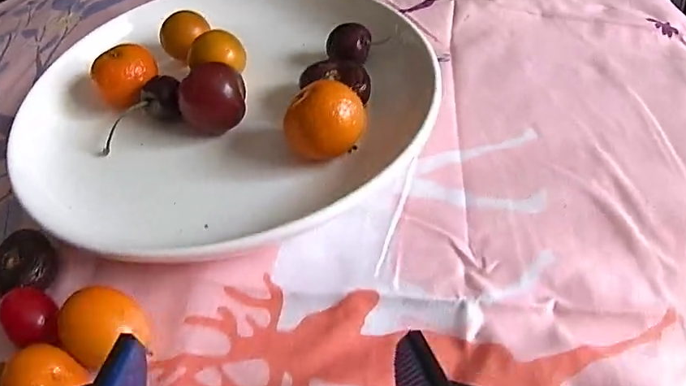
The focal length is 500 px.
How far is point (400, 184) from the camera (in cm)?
24.7
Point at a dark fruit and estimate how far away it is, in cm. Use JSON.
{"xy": [26, 258], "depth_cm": 22.8}
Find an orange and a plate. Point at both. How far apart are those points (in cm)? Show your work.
Orange: pixel (323, 123), depth ≈ 23.4 cm
Plate: pixel (170, 196), depth ≈ 25.9 cm
Difference across the image ≈ 8.5 cm
Depth difference = 25.9 − 23.4 = 2.5 cm
Total distance = √(difference across the image² + depth difference²) = √(8.5² + 2.5²) = 8.9 cm
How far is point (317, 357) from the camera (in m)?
0.197
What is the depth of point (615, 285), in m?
0.188
